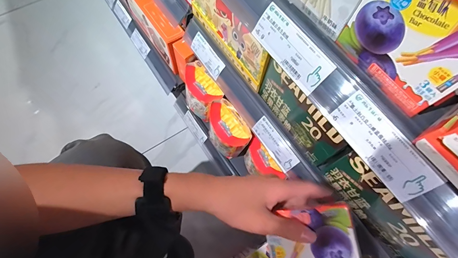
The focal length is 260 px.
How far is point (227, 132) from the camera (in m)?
0.553
